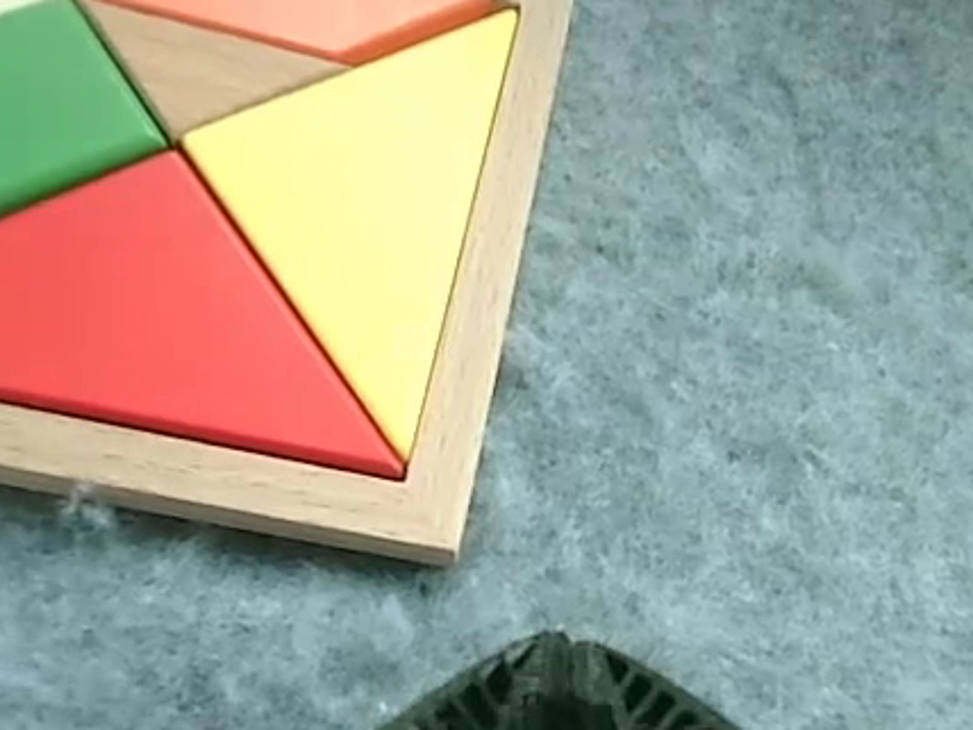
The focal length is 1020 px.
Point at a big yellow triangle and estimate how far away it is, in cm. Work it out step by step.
Location: (346, 178)
Opposite edges: (200, 171), (463, 236)
Size in pixels = sqrt((463 - 200)**2 + (236 - 171)**2) = 271 px
True size ~ 4.4 cm
Depth = focal length * true size / size in pixels = 1020 * 4.4 / 271 = 16.6 cm
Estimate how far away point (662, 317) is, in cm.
19.0
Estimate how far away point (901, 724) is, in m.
0.171
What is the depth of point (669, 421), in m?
0.183
